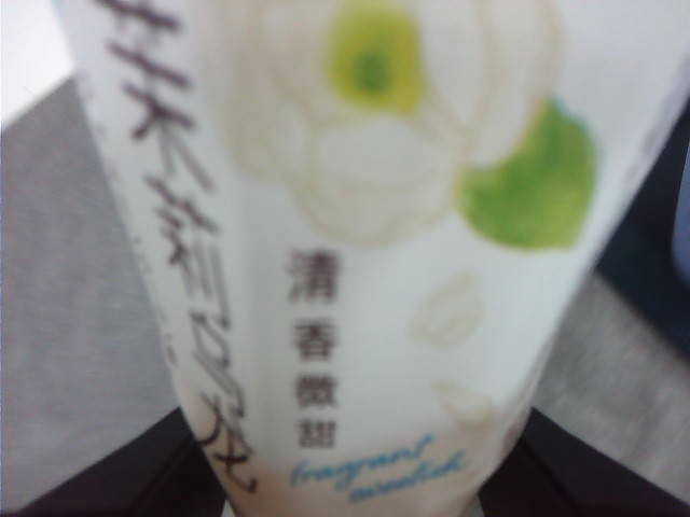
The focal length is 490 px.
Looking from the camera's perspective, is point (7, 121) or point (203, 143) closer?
point (203, 143)

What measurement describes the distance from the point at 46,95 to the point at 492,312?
1.806ft

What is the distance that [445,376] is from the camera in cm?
6.2

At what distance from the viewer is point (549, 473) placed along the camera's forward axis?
7.4 cm

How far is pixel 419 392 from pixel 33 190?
506mm

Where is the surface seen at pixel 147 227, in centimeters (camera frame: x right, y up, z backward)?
(-2.3, 0.4, -5.5)

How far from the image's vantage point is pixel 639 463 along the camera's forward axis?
0.216m

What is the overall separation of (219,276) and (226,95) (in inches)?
0.81

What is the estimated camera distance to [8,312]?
39.6 centimetres

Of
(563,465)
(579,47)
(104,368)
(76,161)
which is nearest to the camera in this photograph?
(579,47)

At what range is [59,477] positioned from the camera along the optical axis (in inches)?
12.45

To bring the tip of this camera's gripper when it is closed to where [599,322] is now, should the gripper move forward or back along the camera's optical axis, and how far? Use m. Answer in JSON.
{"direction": "forward", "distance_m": 0.121}

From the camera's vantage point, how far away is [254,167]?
49 millimetres

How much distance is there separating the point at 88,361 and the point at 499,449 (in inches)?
13.51

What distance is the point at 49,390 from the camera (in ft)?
1.141

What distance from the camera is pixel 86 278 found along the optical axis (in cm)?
38.0

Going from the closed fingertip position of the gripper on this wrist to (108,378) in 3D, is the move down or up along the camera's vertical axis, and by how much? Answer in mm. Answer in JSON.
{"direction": "down", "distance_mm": 51}

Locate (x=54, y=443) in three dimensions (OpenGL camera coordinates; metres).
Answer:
(-0.200, -0.123, -0.328)

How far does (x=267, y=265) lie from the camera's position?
2.10 inches

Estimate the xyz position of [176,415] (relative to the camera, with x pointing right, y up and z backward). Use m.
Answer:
(-0.034, -0.030, -0.096)

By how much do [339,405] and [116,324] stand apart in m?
0.336

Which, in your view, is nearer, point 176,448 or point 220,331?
point 220,331

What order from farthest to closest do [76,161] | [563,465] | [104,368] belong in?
[76,161] → [104,368] → [563,465]

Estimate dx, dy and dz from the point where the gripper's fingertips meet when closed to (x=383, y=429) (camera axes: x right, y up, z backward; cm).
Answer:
(0.3, 0.8, 6.2)

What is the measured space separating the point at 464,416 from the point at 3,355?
42.5cm

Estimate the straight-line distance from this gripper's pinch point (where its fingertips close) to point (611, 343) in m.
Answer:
0.170
